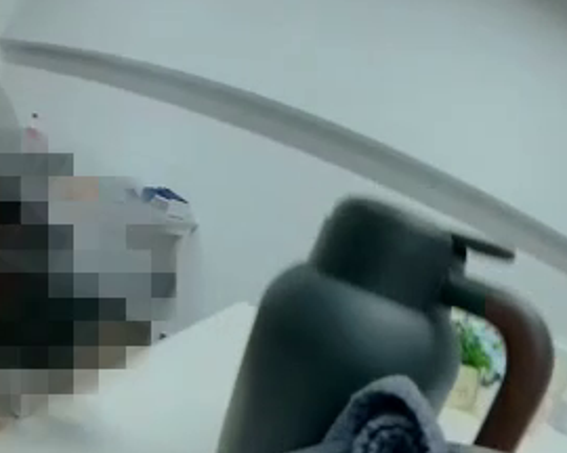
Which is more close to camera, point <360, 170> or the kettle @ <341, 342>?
The kettle @ <341, 342> is closest.
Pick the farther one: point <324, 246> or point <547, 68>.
Point <547, 68> lies farther out.
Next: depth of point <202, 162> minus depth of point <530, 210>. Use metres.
About 0.6m further away.
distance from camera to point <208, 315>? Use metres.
Its depth is about 1.8m.
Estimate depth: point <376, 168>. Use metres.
I'd estimate 1.6m.
